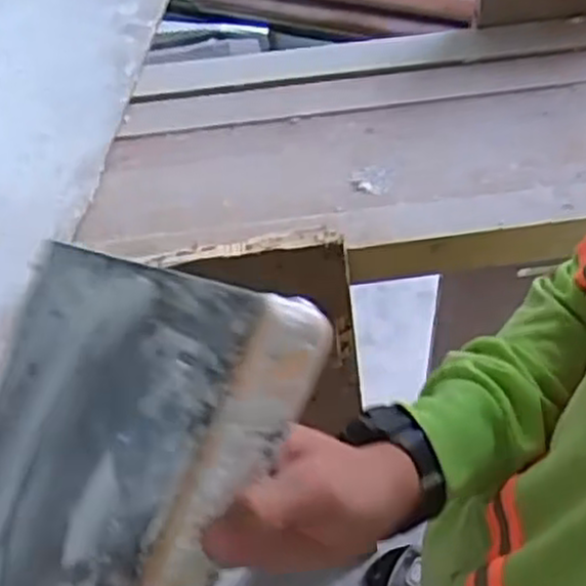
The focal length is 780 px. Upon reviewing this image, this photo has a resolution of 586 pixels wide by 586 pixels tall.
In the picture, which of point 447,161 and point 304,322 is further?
point 447,161

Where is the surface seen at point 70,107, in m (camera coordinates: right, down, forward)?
(-0.195, -0.164, 0.723)

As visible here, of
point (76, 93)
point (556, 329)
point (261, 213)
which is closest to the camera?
point (556, 329)

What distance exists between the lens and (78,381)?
11.25 inches

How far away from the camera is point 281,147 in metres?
0.701

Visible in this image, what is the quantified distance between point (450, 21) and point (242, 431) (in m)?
1.601

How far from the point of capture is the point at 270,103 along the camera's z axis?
2.375ft

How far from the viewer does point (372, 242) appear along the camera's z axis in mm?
638

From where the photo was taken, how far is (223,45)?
189.8 centimetres

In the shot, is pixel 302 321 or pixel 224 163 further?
pixel 224 163

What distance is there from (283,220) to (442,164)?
148 millimetres

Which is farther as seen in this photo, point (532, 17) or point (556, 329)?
point (532, 17)

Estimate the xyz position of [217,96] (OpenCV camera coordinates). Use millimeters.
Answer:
(-67, -178, 730)

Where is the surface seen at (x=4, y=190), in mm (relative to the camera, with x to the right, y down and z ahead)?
(-234, -84, 672)

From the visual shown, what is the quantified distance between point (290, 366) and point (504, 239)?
14.81 inches

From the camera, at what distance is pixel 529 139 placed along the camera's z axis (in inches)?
26.61

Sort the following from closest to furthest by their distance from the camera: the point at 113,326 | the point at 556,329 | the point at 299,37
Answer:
the point at 113,326 < the point at 556,329 < the point at 299,37

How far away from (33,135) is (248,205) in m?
0.200

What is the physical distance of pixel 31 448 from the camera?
0.287 m

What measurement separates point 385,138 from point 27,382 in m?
0.485

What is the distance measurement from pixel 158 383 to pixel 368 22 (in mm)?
1666

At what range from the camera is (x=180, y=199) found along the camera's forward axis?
67.2 cm

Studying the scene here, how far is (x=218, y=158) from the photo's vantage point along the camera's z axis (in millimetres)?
695
